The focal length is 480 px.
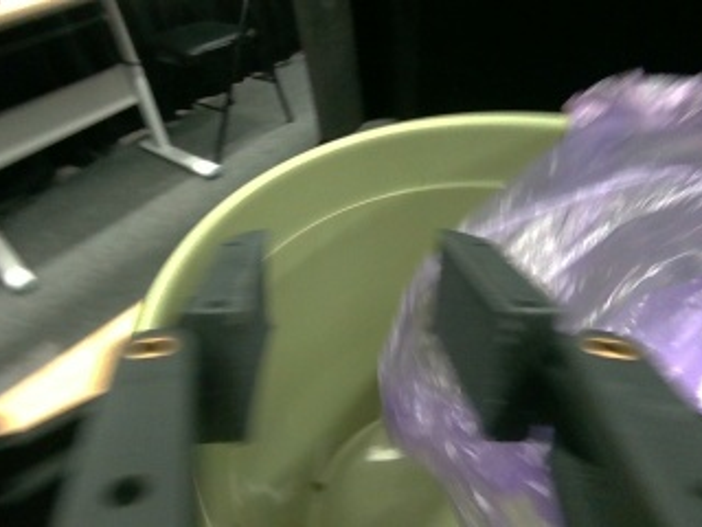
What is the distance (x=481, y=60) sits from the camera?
4.060 feet

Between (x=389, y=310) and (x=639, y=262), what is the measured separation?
125mm

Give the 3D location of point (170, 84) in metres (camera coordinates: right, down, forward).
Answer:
(-0.789, -0.778, 2.012)

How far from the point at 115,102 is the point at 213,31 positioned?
477mm

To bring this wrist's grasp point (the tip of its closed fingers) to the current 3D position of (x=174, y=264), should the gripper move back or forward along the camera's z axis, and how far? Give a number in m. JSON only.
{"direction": "forward", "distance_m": 0.042}

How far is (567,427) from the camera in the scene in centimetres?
7.2

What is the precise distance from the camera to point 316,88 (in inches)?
57.86

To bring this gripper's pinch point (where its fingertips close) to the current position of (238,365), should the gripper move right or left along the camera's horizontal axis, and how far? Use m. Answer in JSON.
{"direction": "left", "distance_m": 0.021}

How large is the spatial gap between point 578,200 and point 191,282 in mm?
133

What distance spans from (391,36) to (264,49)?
2.937 feet

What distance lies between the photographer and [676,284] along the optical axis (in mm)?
129

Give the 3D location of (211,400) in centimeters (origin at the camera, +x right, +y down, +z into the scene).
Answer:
(-2.5, 2.4, 8.3)

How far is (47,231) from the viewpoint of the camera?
1651 millimetres

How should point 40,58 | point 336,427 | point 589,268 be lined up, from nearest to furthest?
point 589,268 < point 336,427 < point 40,58

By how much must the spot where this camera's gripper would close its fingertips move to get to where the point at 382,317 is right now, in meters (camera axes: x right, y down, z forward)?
(0.015, 0.020, 0.132)

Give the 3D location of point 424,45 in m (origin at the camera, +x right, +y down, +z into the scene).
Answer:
(0.198, -0.596, 1.315)

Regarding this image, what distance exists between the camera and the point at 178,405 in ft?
0.198

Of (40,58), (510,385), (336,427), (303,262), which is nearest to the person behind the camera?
(510,385)

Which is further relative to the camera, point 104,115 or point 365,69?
point 104,115

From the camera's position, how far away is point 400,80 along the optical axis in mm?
1419

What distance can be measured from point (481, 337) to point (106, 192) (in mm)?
2024

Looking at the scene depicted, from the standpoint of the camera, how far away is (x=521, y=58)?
117.1 cm

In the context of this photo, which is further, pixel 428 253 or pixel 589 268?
pixel 428 253

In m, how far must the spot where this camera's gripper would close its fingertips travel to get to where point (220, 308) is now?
0.041

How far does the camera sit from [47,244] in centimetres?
159.3

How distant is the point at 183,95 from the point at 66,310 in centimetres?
116.1

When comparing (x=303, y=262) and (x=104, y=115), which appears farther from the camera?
(x=104, y=115)
